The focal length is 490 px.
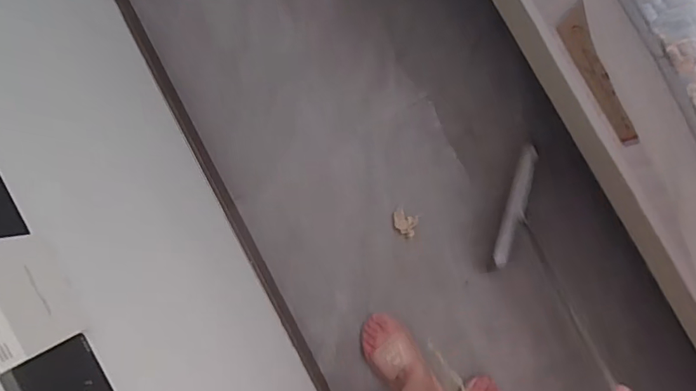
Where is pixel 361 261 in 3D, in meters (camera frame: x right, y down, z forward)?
(0.032, 0.153, 1.140)

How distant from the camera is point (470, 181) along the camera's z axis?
1147 millimetres

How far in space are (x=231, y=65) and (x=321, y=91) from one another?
22.0 centimetres

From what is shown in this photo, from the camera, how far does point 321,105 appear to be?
1147mm

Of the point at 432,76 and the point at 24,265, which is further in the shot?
the point at 432,76

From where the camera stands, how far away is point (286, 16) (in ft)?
3.70

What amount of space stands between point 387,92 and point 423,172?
20.4 cm

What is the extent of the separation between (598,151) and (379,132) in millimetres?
462

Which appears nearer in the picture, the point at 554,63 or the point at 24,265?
the point at 24,265

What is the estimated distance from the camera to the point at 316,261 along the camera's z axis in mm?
1145

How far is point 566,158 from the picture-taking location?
3.897ft

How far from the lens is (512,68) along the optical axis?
3.712ft

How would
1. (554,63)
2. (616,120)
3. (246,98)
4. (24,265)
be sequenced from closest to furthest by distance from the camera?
1. (24,265)
2. (616,120)
3. (554,63)
4. (246,98)

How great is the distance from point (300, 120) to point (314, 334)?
0.50 meters

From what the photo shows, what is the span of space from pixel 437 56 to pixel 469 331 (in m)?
0.65

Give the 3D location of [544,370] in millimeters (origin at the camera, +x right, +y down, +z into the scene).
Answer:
(452, 402, 1129)

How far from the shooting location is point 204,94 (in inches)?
45.07

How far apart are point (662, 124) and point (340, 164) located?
660mm

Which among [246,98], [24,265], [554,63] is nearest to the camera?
[24,265]

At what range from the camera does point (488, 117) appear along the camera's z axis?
44.82 inches

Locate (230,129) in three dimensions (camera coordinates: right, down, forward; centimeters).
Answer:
(-27.4, -15.4, 114.2)

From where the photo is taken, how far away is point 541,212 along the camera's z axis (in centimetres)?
123.2

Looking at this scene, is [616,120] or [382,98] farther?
[382,98]
